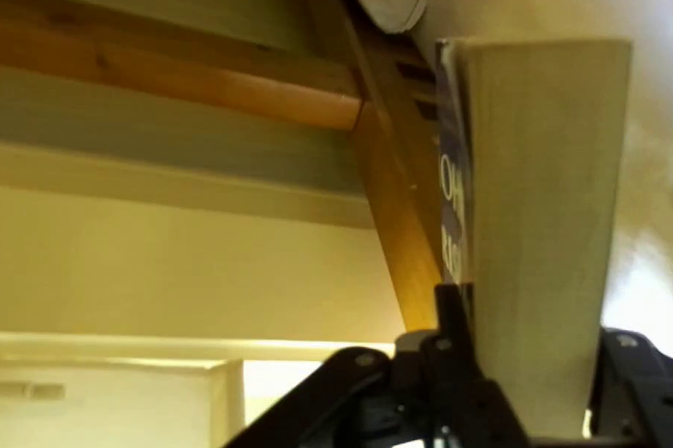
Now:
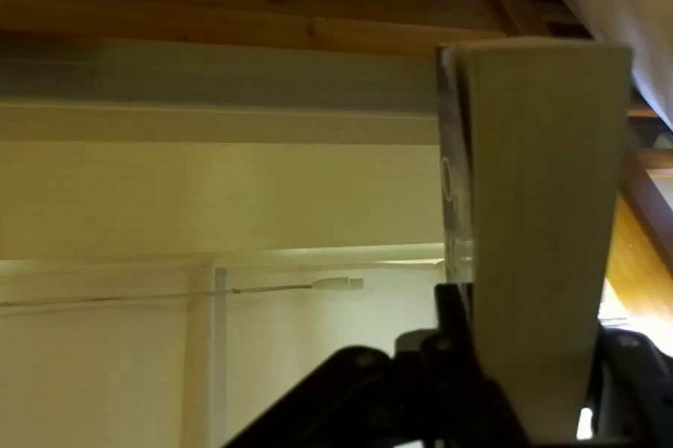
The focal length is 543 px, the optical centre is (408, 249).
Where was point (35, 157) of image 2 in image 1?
out of view
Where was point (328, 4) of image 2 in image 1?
[136, 33]
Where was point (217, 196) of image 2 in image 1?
out of view
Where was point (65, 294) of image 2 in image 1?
out of view
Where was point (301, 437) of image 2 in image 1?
on the gripper
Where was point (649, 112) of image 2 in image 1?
hidden
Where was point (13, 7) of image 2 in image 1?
out of view
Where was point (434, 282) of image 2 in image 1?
[193, 397]
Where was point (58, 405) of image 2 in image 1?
out of view
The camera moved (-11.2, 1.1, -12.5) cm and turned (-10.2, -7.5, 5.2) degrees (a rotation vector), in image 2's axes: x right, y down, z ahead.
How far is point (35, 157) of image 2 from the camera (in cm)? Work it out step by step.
Match in image 1: out of view, so can't triangulate
Depth by eye ≈ 51.2 cm
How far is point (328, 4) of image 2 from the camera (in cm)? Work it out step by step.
Match in image 1: (136, 33)
Lens distortion: small
With the camera's turn undone = (136, 33) rotated by (10.2, 7.5, -5.2) degrees = (178, -47)
Shift in x = 178 − 328 = -150 px
Pixels from centre = 178 − 408 = -230 px
Depth = (focal length × move right − pixels from centre × move ahead) ÷ shift = (543 × (-11.2) − (-230) × (-12.5)) ÷ (-150) = (-6081.6 − 2875) ÷ (-150) = -8956.6 ÷ (-150) = 59.7 cm
